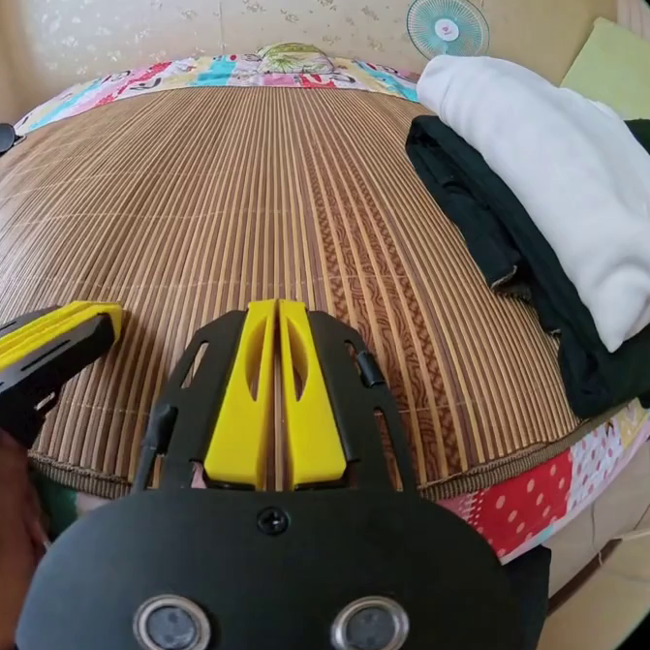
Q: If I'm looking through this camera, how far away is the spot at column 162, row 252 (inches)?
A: 8.1 inches.
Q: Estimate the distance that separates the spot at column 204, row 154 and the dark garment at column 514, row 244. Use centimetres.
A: 40.2 centimetres.
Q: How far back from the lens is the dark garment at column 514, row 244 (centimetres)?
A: 23.0 centimetres.
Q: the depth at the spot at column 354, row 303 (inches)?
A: 8.2 inches.
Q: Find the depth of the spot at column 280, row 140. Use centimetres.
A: 36.1 centimetres.
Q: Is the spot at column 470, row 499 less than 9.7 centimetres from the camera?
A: No.
